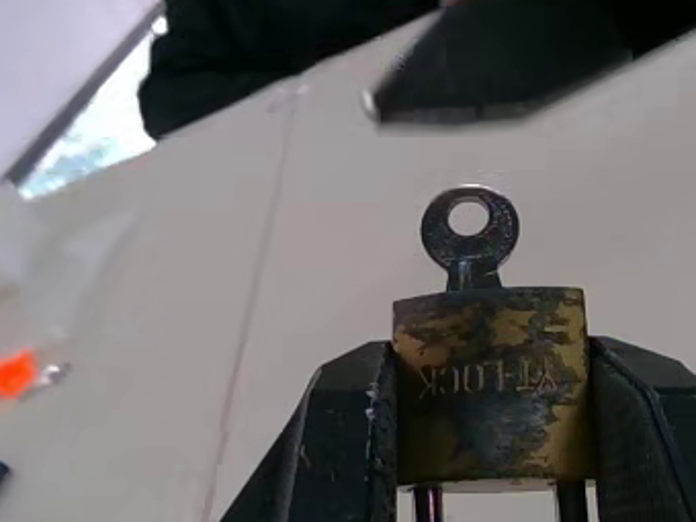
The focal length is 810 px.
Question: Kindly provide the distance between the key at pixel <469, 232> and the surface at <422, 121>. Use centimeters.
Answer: 3.5 centimeters or so.

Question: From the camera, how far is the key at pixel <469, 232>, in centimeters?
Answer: That's 11.1 centimeters.

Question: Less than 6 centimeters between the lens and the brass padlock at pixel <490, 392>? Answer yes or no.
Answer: no

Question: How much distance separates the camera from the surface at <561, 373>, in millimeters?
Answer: Close to 92 millimeters.

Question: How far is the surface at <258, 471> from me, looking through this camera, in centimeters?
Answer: Estimated at 7.3 centimeters.

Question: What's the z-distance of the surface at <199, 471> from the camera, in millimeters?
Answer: Roughly 335 millimeters.

